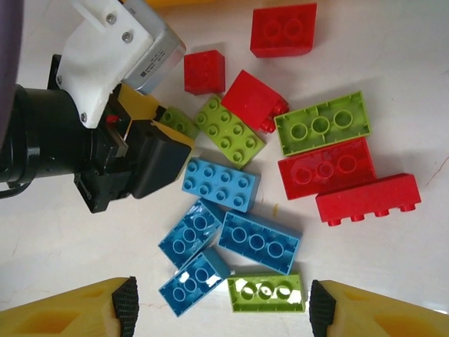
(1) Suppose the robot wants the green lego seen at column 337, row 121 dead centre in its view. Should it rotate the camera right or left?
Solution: Right
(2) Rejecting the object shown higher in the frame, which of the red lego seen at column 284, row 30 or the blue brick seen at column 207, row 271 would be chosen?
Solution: The blue brick
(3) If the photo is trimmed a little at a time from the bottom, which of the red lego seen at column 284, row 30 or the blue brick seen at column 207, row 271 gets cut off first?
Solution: The blue brick
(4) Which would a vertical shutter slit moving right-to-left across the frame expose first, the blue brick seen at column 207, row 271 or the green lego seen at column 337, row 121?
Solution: The green lego
